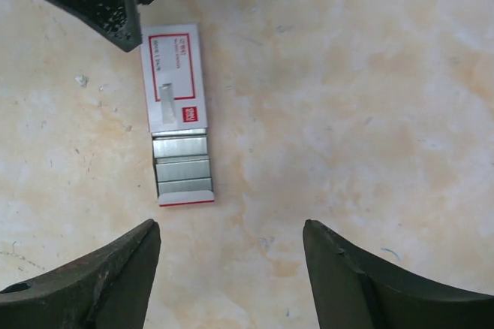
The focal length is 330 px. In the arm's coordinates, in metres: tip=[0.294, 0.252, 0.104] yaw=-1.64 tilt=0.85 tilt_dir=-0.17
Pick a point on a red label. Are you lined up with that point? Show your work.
Red label: at (189, 112)
Where the gripper would land, going straight down: (221, 207)
Error right in the picture ≈ -0.023 m
Error up in the picture ≈ 0.066 m
Picture right, in the arm's axes = (cos(yaw), sin(yaw)) = (cos(-1.64), sin(-1.64)) = (-0.069, -0.998)
Picture up, in the arm's axes = (-sin(yaw), cos(yaw)) = (0.998, -0.069)
Move = error right × picture right + error up × picture up = -0.023 × (-0.069, -0.998) + 0.066 × (0.998, -0.069) = (0.067, 0.018) m
New position = tip + move = (0.294, 0.252) + (0.067, 0.018) = (0.361, 0.270) m
Length of the move = √(0.067² + 0.018²) = 0.069 m
Lined up (within 0.02 m)? 0.069 ≥ 0.02, so no
